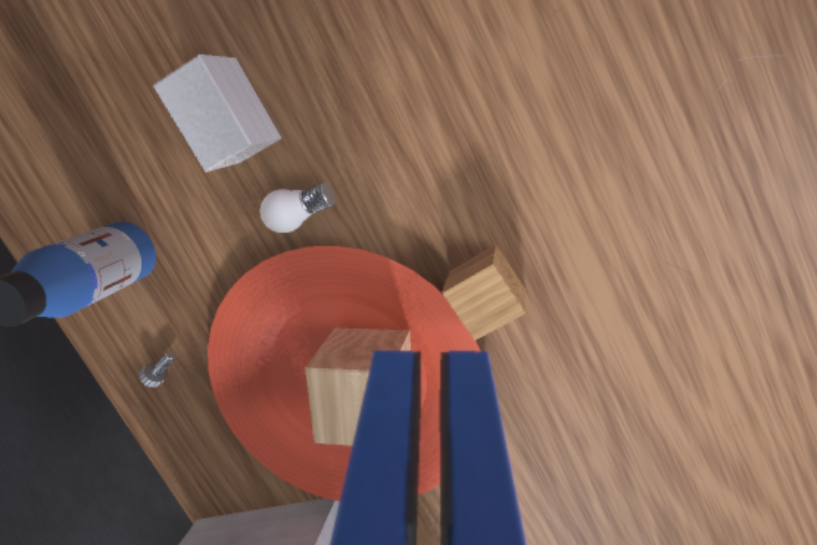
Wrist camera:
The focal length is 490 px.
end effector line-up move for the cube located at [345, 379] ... left: 5.6 cm, down: 15.0 cm
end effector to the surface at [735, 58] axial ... 21.3 cm
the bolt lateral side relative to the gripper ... left
